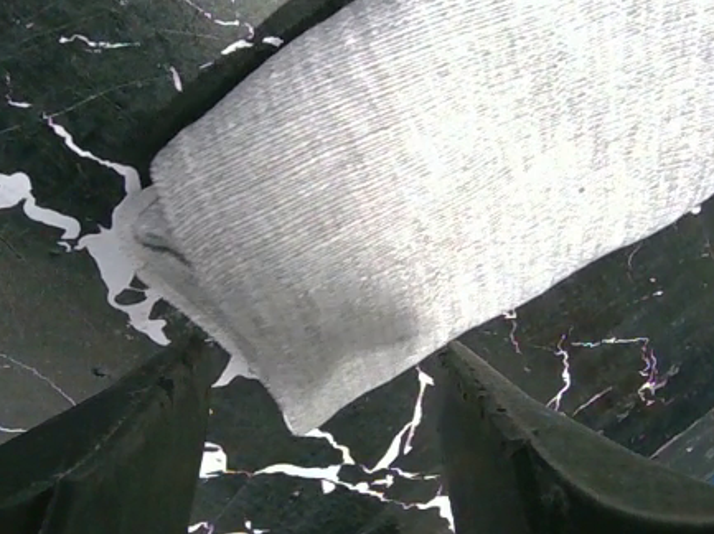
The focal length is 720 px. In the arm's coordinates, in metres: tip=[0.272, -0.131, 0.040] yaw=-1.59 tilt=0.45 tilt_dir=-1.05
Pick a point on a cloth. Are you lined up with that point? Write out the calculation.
Cloth: at (627, 42)
Where the gripper would land: (316, 345)
Error right in the picture ≈ 0.060 m
Error up in the picture ≈ 0.058 m
Picture right, in the arm's axes = (cos(yaw), sin(yaw)) = (cos(-1.59), sin(-1.59)) = (-0.019, -1.000)
Picture up, in the arm's axes = (-sin(yaw), cos(yaw)) = (1.000, -0.019)
Move = error right × picture right + error up × picture up = 0.060 × (-0.019, -1.000) + 0.058 × (1.000, -0.019) = (0.057, -0.061) m
Target = tip + move = (0.272, -0.131) + (0.057, -0.061) = (0.329, -0.192) m
Length of the move = √(0.057² + (-0.061)²) = 0.083 m
Lined up (within 0.02 m)? 0.083 ≥ 0.02, so no
